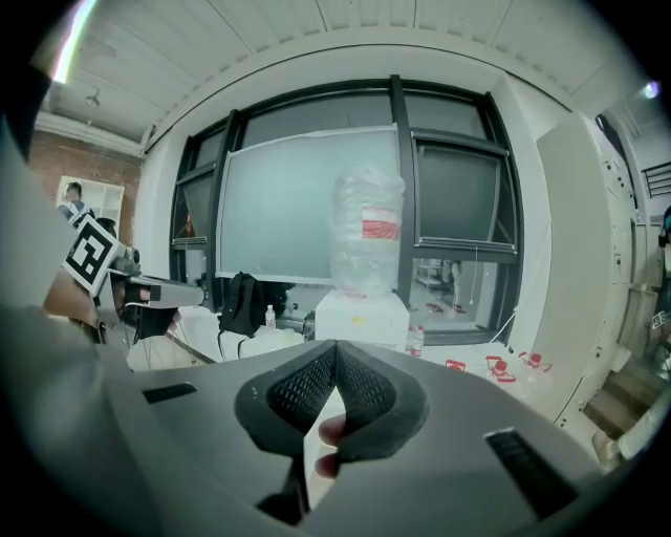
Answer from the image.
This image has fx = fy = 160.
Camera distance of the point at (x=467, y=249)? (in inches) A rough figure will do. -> I'd say 35 in.
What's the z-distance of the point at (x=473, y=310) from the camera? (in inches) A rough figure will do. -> Roughly 42 in from the viewpoint.
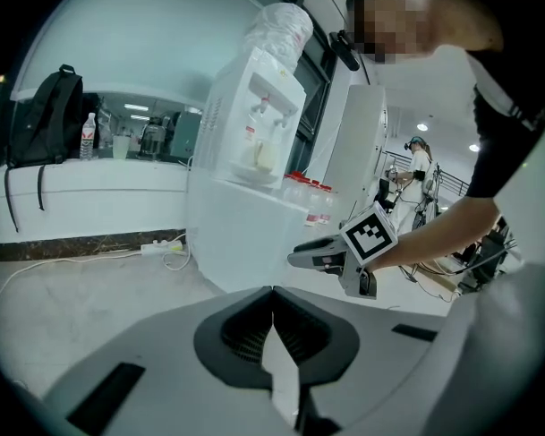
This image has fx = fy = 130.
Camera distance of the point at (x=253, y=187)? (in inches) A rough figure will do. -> I'd say 19 in.
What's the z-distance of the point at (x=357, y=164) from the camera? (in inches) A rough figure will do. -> Roughly 47 in from the viewpoint.
